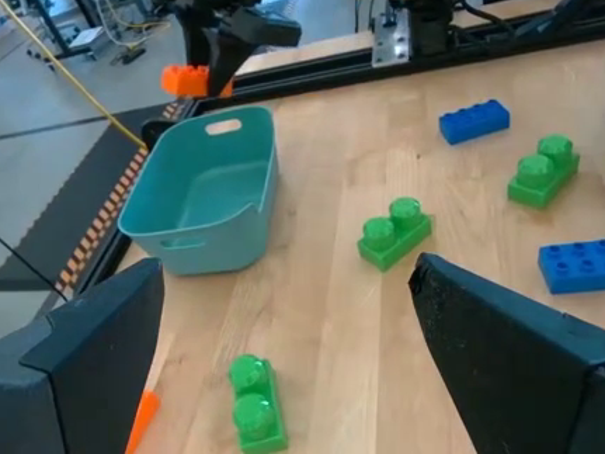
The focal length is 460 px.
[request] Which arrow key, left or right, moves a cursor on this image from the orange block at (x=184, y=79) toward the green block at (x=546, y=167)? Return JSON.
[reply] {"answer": "right"}
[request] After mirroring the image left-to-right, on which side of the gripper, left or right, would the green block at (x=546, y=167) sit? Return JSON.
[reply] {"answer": "left"}
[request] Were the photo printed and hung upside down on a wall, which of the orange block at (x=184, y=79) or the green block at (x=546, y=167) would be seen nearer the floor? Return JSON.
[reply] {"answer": "the orange block"}
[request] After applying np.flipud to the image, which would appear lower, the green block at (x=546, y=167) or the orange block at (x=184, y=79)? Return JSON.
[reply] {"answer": "the orange block"}
